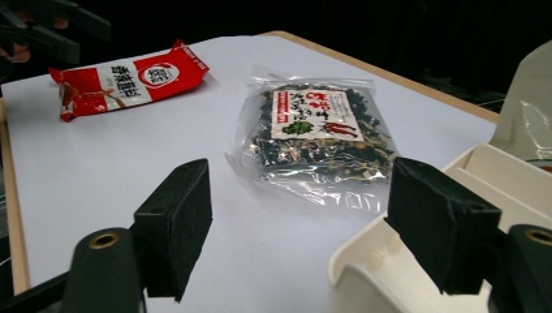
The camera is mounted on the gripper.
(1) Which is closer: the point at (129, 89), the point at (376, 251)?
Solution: The point at (376, 251)
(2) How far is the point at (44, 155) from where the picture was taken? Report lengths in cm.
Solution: Around 31.5 cm
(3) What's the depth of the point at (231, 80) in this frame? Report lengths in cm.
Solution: Around 46.5 cm
